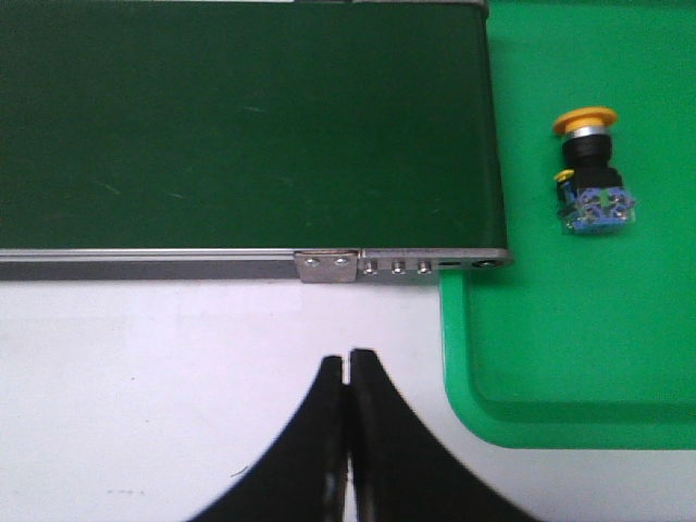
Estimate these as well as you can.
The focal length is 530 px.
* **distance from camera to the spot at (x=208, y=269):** 29.3 centimetres.
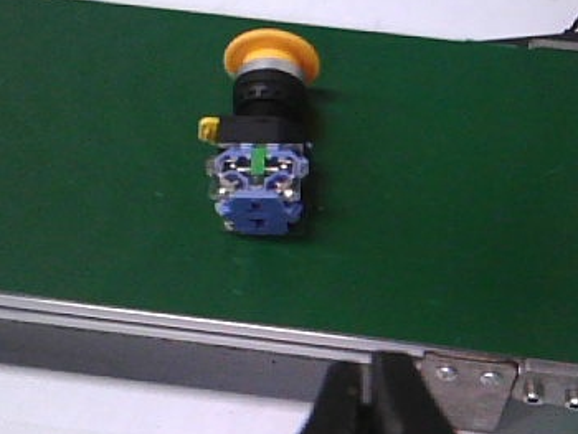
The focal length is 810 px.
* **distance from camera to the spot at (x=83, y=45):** 34.5 centimetres.
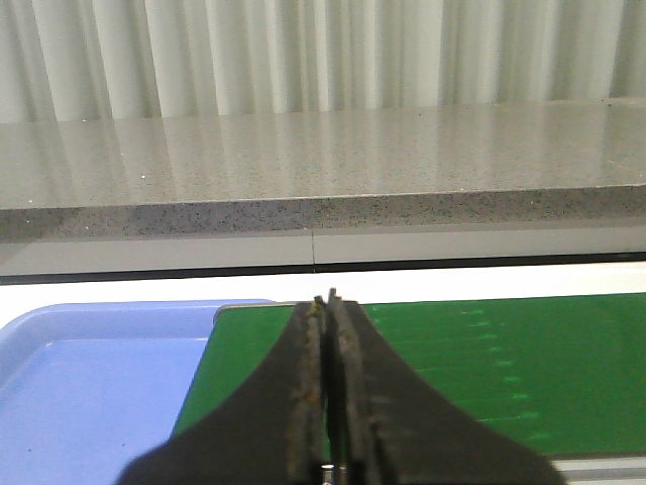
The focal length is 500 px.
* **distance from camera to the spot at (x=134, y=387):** 39.0 centimetres.
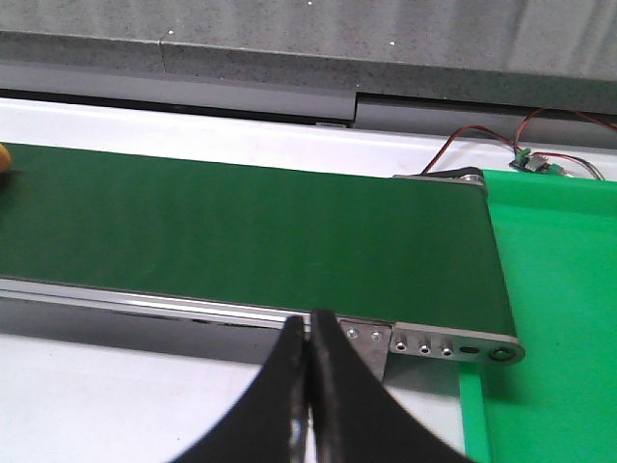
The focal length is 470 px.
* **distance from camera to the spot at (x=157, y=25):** 52.7 centimetres.
